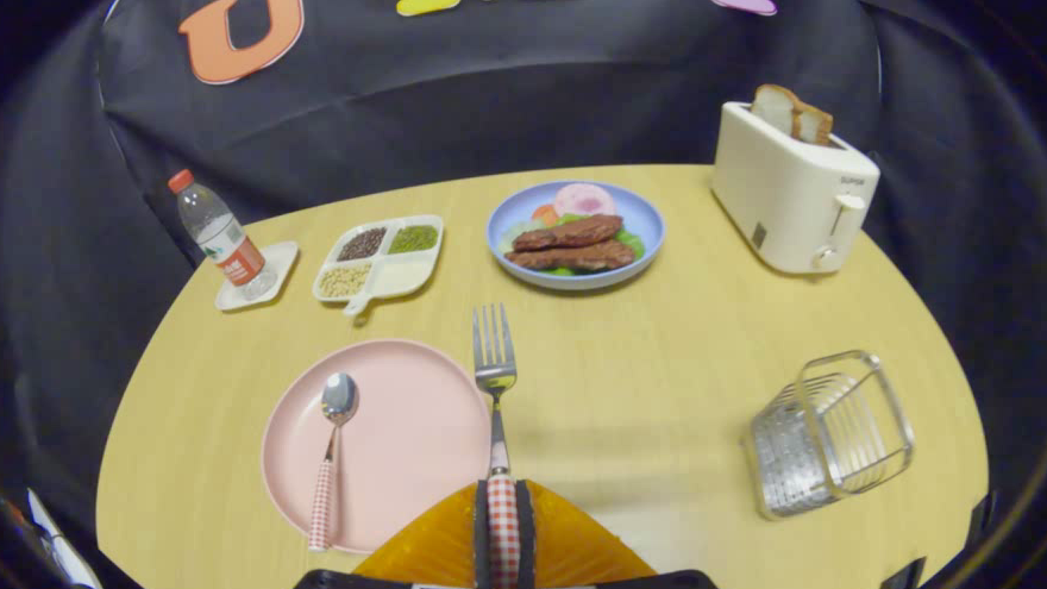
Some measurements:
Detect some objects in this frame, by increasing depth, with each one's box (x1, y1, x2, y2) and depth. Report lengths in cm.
- white toaster: [711, 102, 880, 274]; 28.3 cm
- bread slice: [750, 84, 800, 137]; 29.1 cm
- pink plate: [262, 339, 490, 553]; 29.8 cm
- spoon with checkered handle: [308, 372, 359, 552]; 31.9 cm
- plastic bottle: [169, 169, 277, 300]; 34.7 cm
- grilled meat: [506, 239, 635, 271]; 37.2 cm
- grilled meat: [514, 214, 623, 252]; 39.6 cm
- white divided tray: [313, 215, 444, 317]; 43.6 cm
- blue plate: [487, 181, 665, 290]; 44.4 cm
- white coaster: [215, 242, 299, 312]; 51.1 cm

